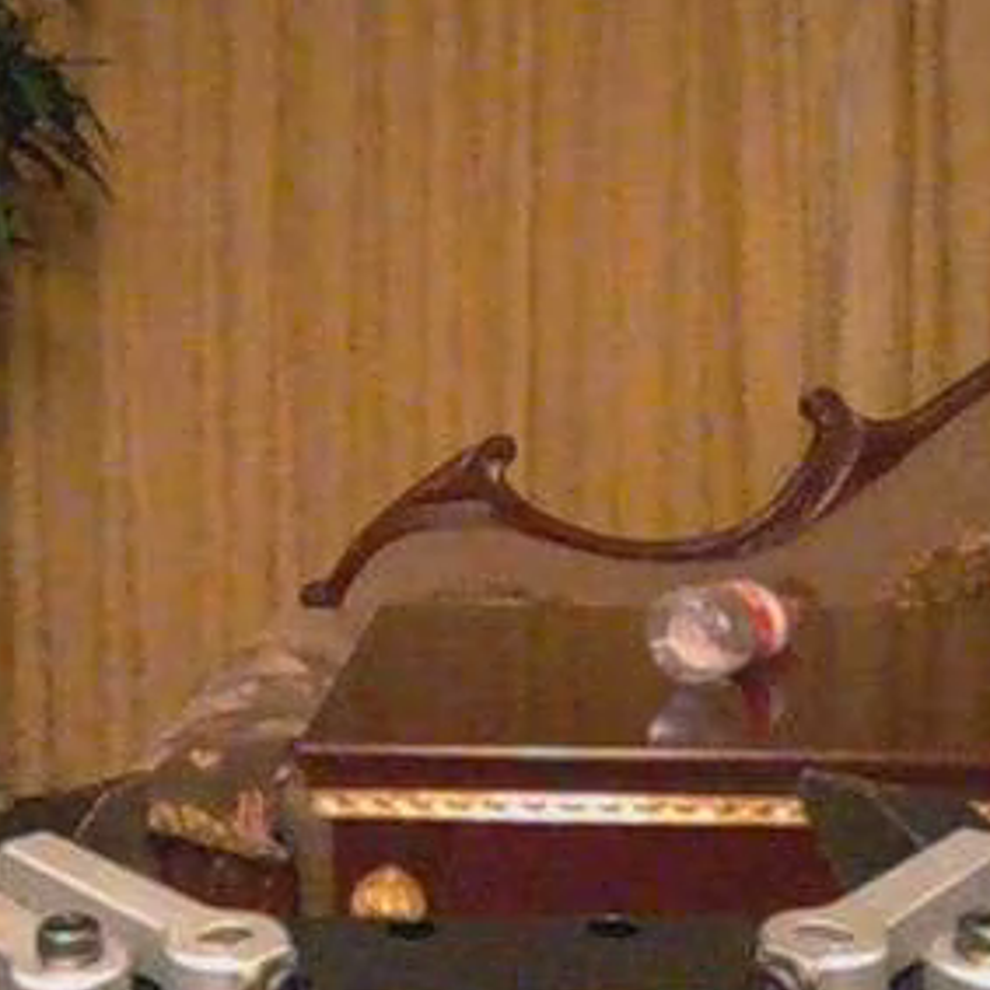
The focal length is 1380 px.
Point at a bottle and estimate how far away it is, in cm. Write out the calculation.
Location: (704, 627)
Opposite edges: (711, 582), (725, 675)
Apparent size = √((725 − 711)² + (675 − 582)²) = 94 px
Actual size ≈ 6.5 cm
Depth = focal length × actual size / apparent size = 1380 × 6.5 / 94 = 95.4 cm
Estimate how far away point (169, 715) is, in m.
2.942
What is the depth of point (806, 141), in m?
2.824
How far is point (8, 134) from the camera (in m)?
2.428
